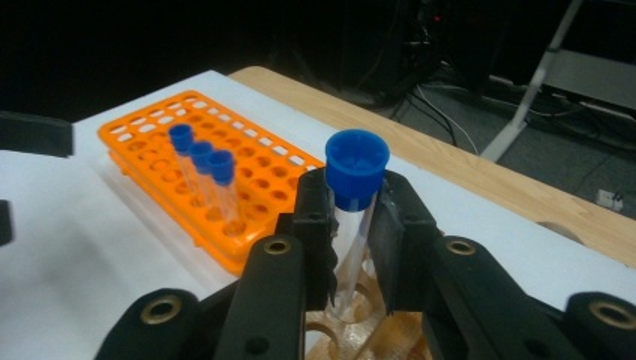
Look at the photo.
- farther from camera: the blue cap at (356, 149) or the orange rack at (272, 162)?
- The orange rack sits farther back.
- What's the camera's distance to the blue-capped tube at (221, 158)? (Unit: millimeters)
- 202 millimeters from the camera.
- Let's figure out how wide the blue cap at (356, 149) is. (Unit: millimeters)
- Best guess: 12 millimeters.
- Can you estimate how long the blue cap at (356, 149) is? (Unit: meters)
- close to 0.019 meters
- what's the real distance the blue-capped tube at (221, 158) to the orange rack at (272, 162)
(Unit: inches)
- Best guess: 4.2 inches.
